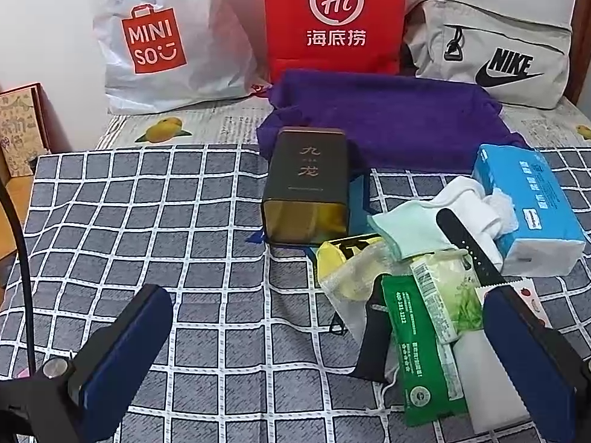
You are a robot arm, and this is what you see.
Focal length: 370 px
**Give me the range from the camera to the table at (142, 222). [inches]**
14.5

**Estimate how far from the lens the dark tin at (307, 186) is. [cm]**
33.5

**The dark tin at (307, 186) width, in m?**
0.076

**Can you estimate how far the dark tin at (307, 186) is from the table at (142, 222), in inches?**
7.6

